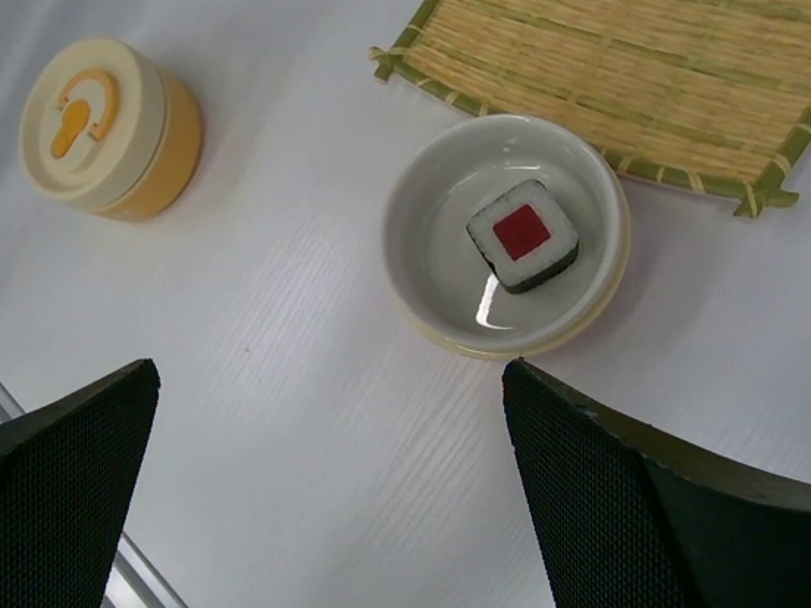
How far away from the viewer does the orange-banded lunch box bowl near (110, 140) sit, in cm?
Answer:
roughly 36.9 centimeters
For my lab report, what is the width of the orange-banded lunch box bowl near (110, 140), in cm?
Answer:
roughly 12.9 centimeters
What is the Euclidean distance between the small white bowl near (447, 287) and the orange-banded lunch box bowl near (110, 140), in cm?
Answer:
roughly 23.4 centimeters
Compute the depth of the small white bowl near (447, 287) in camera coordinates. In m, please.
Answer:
roughly 0.307 meters
